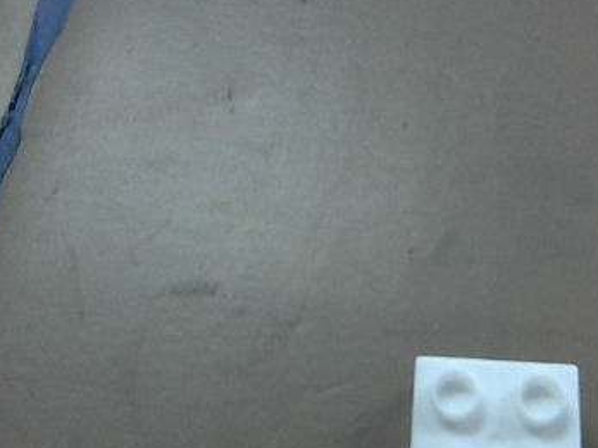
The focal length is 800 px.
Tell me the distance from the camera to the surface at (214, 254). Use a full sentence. Looking through the camera, the surface at (214, 254) is about 19.4 centimetres away.
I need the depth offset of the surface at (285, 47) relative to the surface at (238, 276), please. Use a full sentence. The depth of the surface at (285, 47) minus the depth of the surface at (238, 276) comes out to 3.0 centimetres.
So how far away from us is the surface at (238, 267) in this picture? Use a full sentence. From where the picture was taken, the surface at (238, 267) is about 19.2 centimetres away.
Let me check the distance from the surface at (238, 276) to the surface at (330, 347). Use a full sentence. Taking depth into account, the surface at (238, 276) and the surface at (330, 347) are 2.8 centimetres apart.
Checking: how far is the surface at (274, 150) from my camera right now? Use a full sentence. In this image, the depth of the surface at (274, 150) is roughly 20.5 centimetres.
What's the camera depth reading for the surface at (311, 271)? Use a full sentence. The distance between the camera and the surface at (311, 271) comes out to 18.9 centimetres.
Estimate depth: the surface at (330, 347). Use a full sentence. Measured from the camera, the surface at (330, 347) is 18.0 centimetres away.
